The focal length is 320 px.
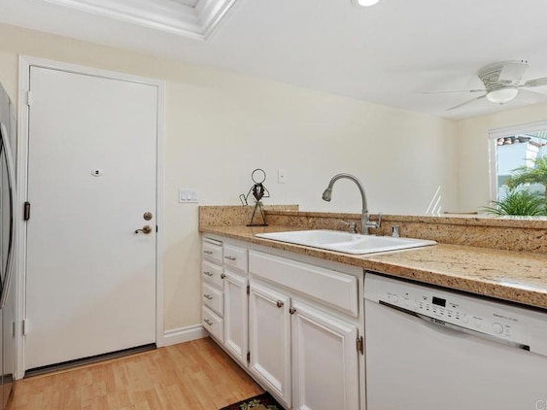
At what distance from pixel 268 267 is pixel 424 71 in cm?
232

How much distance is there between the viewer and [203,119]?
101 inches

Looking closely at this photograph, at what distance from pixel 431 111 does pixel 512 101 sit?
2.97ft

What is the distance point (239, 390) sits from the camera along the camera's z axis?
1.78 metres

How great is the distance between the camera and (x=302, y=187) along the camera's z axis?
10.2 feet

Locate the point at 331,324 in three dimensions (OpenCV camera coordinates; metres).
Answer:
(0.22, 0.44, 1.21)

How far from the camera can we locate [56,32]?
2065 millimetres

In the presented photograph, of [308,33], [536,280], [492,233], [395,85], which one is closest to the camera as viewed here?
[536,280]

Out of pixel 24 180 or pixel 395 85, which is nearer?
pixel 24 180

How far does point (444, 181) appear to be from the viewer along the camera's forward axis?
14.3 feet

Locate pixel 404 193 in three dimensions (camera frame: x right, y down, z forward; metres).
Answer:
(1.59, -0.14, 3.92)

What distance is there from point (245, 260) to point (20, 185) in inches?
56.4

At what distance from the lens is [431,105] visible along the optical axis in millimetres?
3764

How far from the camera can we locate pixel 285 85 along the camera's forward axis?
9.85ft

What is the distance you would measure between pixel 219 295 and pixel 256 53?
1767mm

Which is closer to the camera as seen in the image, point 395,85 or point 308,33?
point 308,33

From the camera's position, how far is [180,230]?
2447 mm

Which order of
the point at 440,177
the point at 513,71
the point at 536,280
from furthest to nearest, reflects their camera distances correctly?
the point at 440,177 > the point at 513,71 > the point at 536,280

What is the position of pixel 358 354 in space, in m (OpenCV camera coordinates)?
(0.29, 0.51, 1.11)

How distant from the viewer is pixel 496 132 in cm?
417

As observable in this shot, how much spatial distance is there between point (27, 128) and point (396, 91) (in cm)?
313

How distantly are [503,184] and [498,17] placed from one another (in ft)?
9.51

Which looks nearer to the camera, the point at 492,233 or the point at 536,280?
the point at 536,280
